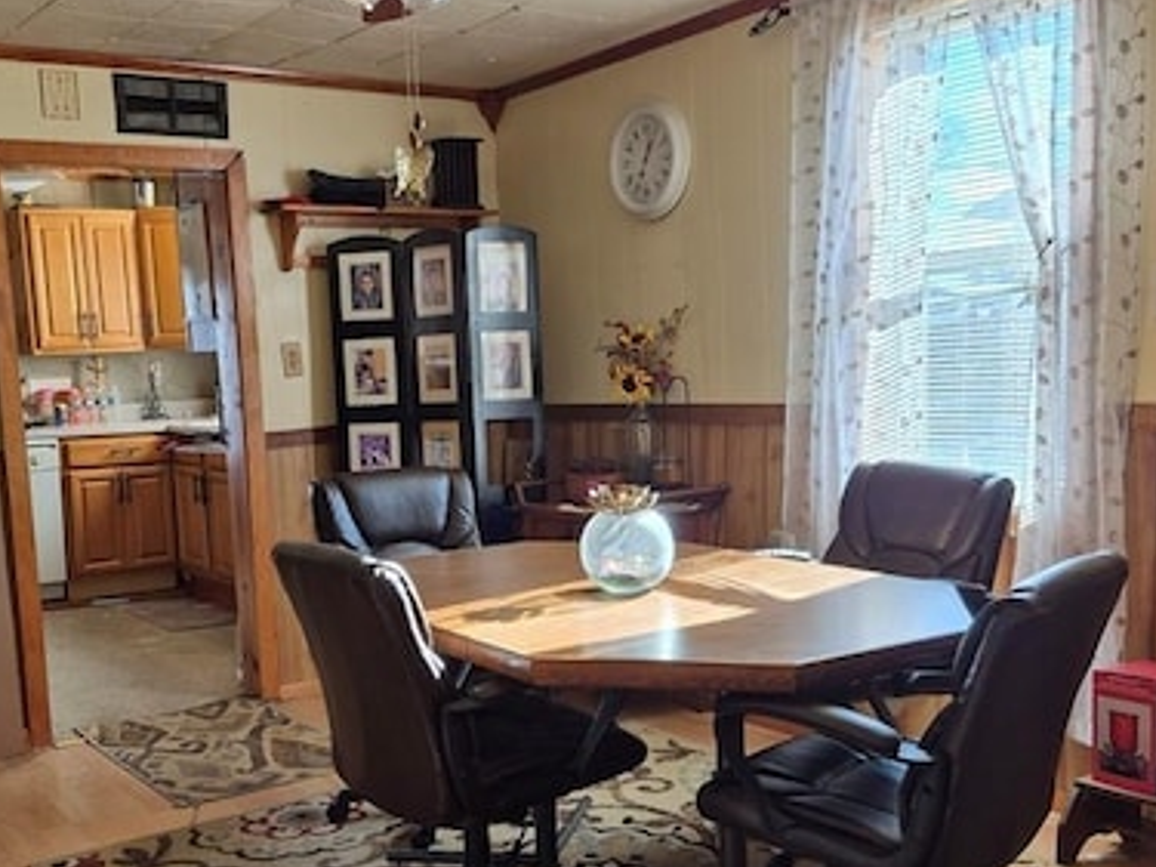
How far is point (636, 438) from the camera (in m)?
4.645
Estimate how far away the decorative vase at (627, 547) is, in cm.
292.2
